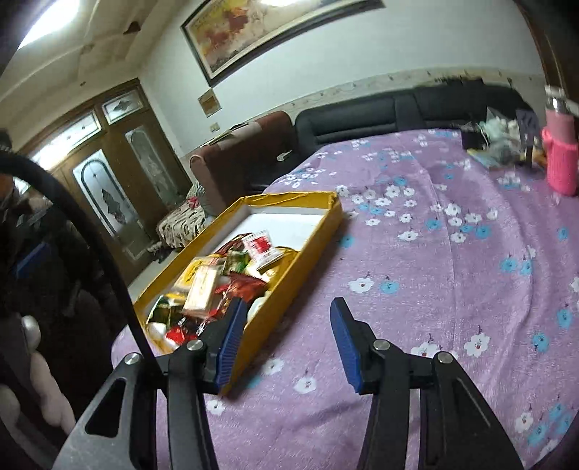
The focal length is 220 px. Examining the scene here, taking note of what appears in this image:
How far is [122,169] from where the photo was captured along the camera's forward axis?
7.398 feet

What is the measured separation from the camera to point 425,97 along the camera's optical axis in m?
0.95

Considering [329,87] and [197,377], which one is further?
[329,87]

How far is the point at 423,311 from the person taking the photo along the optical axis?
174mm

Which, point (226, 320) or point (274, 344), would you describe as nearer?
point (226, 320)

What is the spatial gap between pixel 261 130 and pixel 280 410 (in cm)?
171.0

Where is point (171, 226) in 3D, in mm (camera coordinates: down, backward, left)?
(-192, -2087, 1192)

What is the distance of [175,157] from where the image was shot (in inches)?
112.89

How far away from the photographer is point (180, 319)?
0.909ft

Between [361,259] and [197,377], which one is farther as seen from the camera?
[361,259]

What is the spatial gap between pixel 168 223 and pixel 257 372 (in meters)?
2.43

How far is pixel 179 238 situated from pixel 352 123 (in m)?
1.91

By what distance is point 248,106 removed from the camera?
6.187 ft

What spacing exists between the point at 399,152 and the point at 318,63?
1439 mm

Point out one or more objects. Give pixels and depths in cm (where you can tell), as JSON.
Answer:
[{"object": "pink bottle", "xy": [561, 152]}, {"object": "box", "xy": [318, 235], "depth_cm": 27.7}]

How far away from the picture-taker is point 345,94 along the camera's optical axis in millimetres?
1387

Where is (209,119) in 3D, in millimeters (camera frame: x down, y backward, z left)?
(-1478, -2232, 919)

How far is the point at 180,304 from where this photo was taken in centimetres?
30.9
